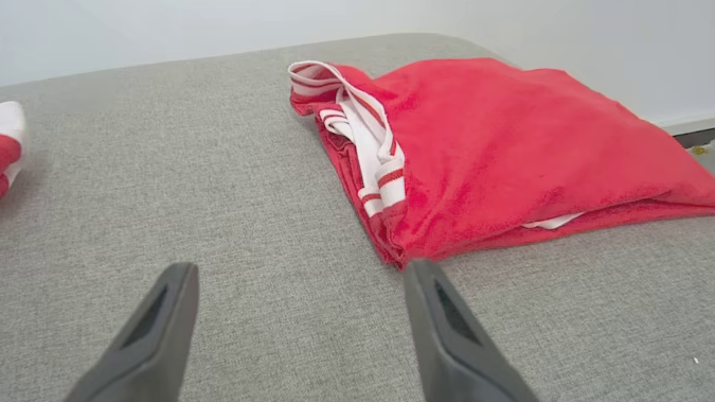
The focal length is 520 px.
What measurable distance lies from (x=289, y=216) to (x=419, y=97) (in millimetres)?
114

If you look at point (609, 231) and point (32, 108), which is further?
point (32, 108)

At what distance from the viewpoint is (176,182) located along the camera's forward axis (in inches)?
11.01

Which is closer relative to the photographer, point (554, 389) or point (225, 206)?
point (554, 389)

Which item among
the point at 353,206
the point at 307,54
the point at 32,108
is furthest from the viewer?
the point at 307,54

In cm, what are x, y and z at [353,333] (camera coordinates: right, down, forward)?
(-0.2, 5.4, 20.9)

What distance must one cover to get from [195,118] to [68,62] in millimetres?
353

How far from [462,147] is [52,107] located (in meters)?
0.29

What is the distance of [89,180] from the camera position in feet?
0.92

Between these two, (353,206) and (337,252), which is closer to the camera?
(337,252)

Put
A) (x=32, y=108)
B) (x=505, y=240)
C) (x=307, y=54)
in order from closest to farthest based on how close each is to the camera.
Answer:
(x=505, y=240) → (x=32, y=108) → (x=307, y=54)

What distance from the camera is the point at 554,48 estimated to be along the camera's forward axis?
78.9 cm

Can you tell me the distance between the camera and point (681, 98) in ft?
3.00

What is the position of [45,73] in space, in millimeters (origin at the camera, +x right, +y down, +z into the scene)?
(-360, -147, 591)

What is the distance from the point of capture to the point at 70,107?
0.36m

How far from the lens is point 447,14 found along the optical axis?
714mm

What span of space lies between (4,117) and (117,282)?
0.12 meters

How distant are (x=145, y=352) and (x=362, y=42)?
1.576 ft

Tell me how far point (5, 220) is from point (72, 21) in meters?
0.41

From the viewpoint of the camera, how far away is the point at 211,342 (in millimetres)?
202

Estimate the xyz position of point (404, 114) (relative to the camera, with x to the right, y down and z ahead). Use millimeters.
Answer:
(26, -49, 308)

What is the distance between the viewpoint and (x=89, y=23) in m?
0.58

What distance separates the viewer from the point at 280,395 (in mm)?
187
